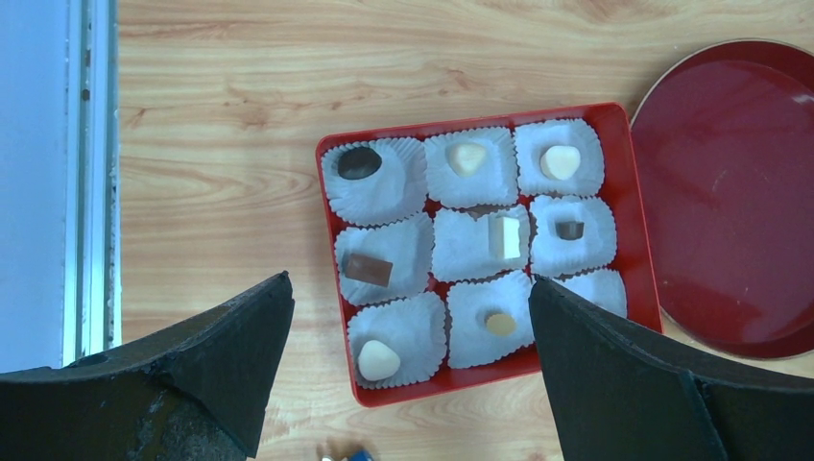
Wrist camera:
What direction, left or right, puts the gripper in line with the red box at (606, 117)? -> Right.
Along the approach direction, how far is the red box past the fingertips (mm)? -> 220 mm.
